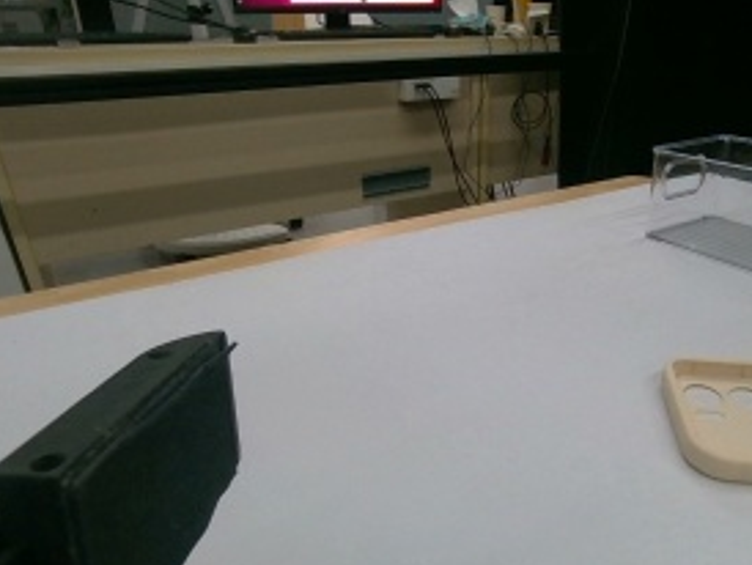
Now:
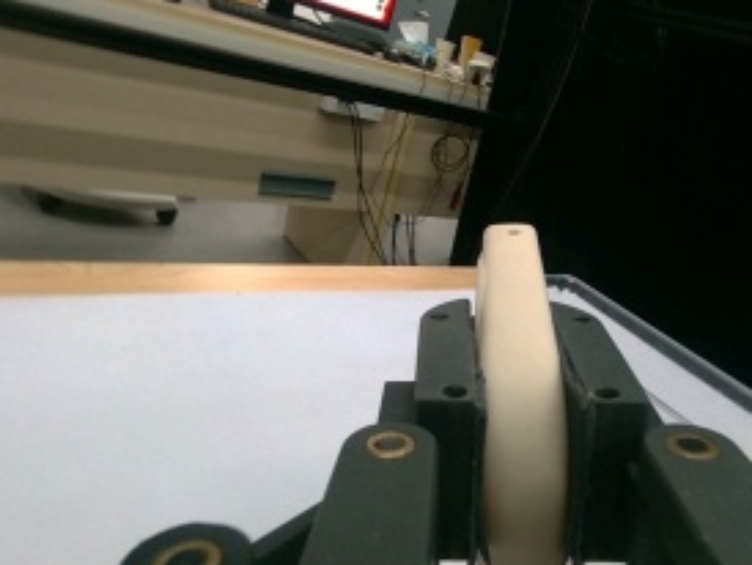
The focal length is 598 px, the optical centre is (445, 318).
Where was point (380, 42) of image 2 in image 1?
[437, 24]
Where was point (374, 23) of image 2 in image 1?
[426, 8]
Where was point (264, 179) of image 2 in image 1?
[365, 182]
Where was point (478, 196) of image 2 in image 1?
[572, 139]
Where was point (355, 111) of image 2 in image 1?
[433, 93]
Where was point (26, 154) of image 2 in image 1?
[166, 214]
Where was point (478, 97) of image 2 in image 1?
[546, 46]
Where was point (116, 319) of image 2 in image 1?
[332, 267]
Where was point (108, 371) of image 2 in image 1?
[347, 299]
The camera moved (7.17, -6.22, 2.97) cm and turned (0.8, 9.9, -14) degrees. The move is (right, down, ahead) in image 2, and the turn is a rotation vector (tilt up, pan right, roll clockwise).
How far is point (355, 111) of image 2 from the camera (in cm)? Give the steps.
Match in image 1: (433, 93)
Lens distortion: small
Corrected for the turn = (433, 93) rotated by (-0.8, -9.9, 14) degrees = (384, 91)
Parallax in x = 384 − 355 = 29 px
Pixels from centre = 384 − 445 = -61 px
Depth = (focal length × move right − pixels from centre × move ahead) / parallax = (598 × 7.17 − (-61) × 2.97) / 29 = (4287.66 − (-181.17)) / 29 = 4468.83 / 29 = 154.1 cm
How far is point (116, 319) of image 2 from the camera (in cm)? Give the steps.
Match in image 1: (332, 267)
Lens distortion: small
Corrected for the turn = (332, 267) rotated by (-0.8, -9.9, 14) degrees = (237, 233)
Parallax in x = 237 − 116 = 121 px
Pixels from centre = 237 − 445 = -208 px
Depth = (focal length × move right − pixels from centre × move ahead) / parallax = (598 × 7.17 − (-208) × 2.97) / 121 = (4287.66 − (-617.76)) / 121 = 4905.42 / 121 = 40.5 cm
